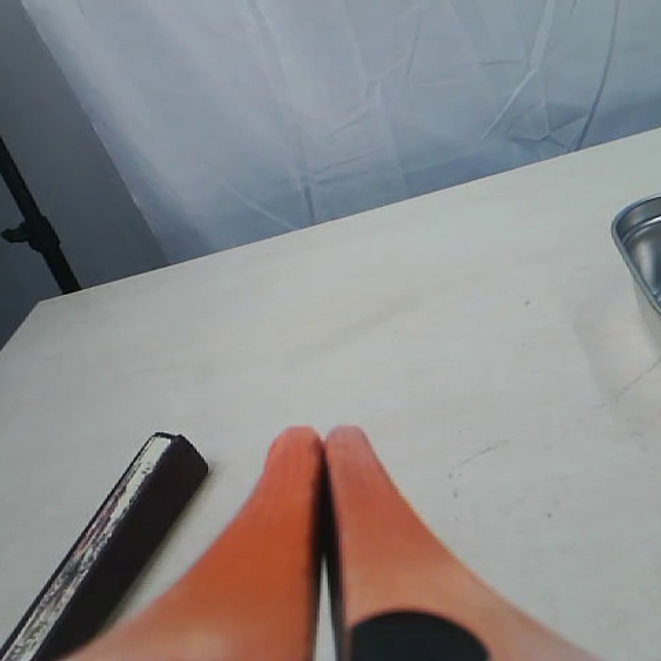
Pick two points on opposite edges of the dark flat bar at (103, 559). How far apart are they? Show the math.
Real size ≈ 3.8 cm
Edge pixels: (77, 540), (133, 580)
Apparent size = sqrt((133 - 77)^2 + (580 - 540)^2) = 69 px
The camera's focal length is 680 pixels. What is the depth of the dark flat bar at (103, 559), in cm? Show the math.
Distance = focal length * real size / apparent size = 680 * 3.8 / 69 = 37.4 cm
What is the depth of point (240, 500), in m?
0.399
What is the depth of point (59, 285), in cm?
81.3
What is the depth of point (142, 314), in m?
0.655
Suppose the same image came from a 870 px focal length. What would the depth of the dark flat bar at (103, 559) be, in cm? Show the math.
Distance = focal length * real size / apparent size = 870 * 3.8 / 69 = 47.9 cm
